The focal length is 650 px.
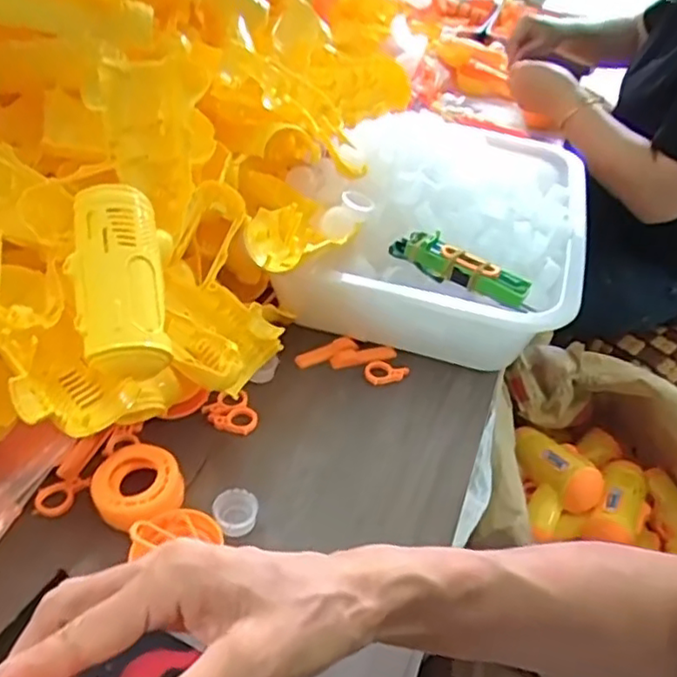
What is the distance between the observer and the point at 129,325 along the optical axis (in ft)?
1.33

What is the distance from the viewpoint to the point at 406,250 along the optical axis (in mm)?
573

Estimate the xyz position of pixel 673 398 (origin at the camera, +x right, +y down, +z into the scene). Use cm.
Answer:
(39.0, 7.0, 75.8)

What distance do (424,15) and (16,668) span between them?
1571mm

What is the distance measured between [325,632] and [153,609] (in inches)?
2.47

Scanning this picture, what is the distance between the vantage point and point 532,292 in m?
0.57

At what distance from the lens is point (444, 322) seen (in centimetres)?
52.9

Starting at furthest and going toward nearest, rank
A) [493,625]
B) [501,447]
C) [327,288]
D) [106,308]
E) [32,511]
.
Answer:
[501,447] → [327,288] → [32,511] → [106,308] → [493,625]

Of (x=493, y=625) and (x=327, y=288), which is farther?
(x=327, y=288)

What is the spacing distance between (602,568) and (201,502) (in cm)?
27.6

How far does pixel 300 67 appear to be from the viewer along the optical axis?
0.73 m

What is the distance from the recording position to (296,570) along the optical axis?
257 millimetres

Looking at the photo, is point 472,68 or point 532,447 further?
point 472,68

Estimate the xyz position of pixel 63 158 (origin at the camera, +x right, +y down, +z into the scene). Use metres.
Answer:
(-0.217, -0.141, 0.512)

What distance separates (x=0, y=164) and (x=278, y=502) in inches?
12.14

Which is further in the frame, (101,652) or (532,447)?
(532,447)

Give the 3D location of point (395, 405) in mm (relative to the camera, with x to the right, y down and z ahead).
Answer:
(49, 58, 563)

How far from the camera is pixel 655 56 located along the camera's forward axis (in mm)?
895

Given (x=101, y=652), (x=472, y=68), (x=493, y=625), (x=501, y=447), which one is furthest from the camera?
(x=472, y=68)

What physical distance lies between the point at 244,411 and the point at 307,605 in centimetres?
29.5

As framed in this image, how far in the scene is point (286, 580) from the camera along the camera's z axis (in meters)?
0.25

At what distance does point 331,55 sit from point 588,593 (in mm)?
680

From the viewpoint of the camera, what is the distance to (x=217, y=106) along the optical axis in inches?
23.55
